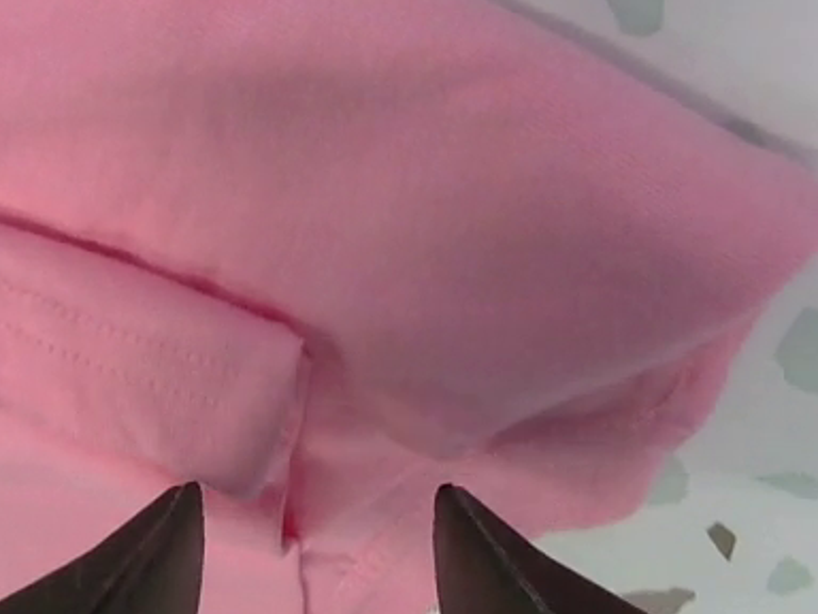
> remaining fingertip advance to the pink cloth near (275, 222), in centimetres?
Projected onto the approach axis, the distance from the fingertips to the pink cloth near (275, 222) comes to 2.2 centimetres.
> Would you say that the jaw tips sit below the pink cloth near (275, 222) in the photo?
Yes.
